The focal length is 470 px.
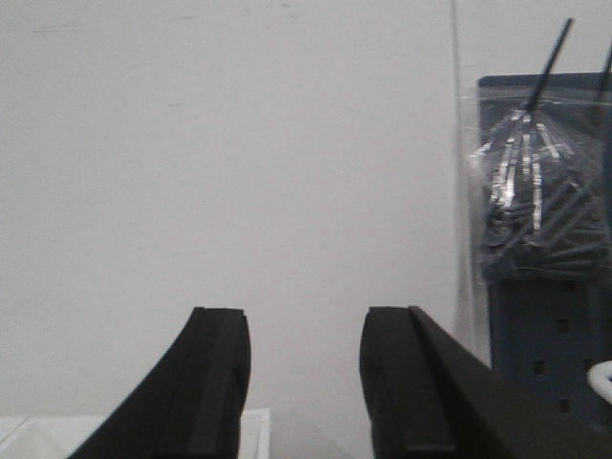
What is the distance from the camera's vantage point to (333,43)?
0.68 meters

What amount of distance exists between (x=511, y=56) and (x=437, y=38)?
0.364ft

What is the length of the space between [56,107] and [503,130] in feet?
2.04

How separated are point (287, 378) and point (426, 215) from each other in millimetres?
312

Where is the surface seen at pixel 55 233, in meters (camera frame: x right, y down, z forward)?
(-0.352, 0.025, 0.678)

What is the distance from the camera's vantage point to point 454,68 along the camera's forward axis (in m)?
0.69

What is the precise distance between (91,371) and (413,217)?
51.4 cm

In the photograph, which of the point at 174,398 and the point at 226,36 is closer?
the point at 174,398

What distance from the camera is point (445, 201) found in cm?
69.1

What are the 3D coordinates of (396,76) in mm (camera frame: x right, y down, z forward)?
(132, -202, 684)

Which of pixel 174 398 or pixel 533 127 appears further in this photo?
pixel 533 127

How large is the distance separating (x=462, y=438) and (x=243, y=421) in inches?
24.07

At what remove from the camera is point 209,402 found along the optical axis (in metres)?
0.08

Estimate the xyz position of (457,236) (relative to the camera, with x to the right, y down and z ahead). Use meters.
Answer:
(0.223, 0.030, 0.693)

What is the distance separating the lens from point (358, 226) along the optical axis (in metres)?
0.69

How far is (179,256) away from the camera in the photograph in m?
0.68

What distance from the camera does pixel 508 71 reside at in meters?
0.69

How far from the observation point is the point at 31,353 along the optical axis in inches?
26.88

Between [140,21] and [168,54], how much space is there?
61 mm

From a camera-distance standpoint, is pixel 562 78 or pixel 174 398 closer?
pixel 174 398

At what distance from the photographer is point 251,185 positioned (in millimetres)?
683
